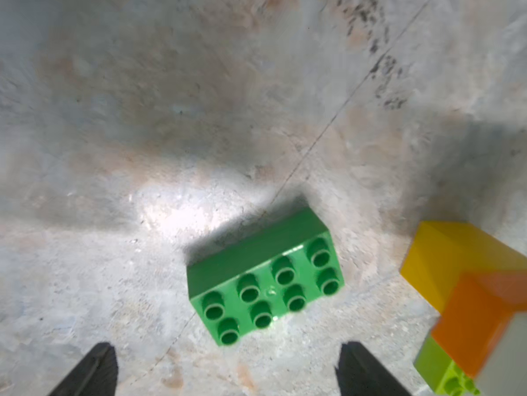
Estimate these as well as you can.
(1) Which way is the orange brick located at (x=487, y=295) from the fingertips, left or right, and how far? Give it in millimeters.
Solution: Right 91 millimeters.
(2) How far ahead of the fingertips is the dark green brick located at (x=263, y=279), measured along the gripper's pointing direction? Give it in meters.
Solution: 0.032 meters.
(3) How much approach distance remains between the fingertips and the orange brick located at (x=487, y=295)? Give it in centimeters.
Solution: 1.4 centimeters.
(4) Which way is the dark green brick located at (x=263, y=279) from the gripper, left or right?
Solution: Right.
